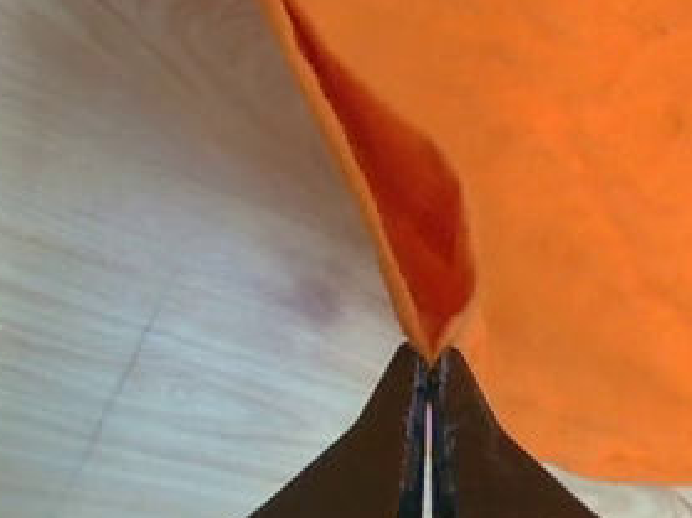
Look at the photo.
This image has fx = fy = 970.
the point at <88, 58>-the point at <594, 28> closer to camera	The point at <88, 58>
camera-to-point at <202, 323> distance	0.255 meters
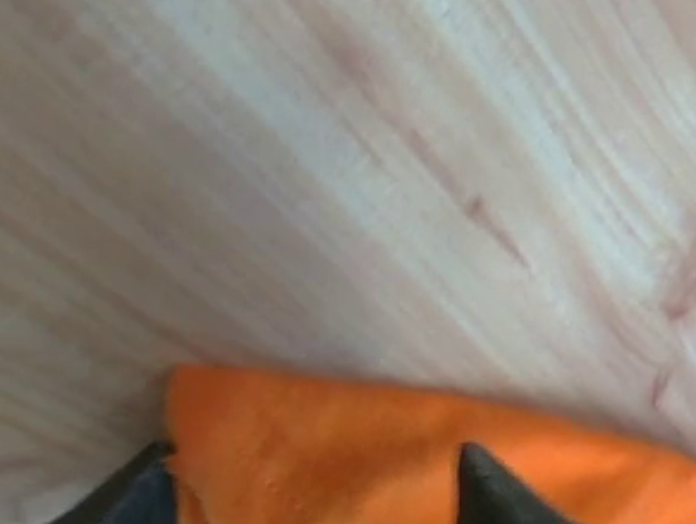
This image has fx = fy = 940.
the point at <417, 1>-the point at <10, 101> closer to camera	The point at <10, 101>
camera-to-point at <675, 518> distance	0.195 meters
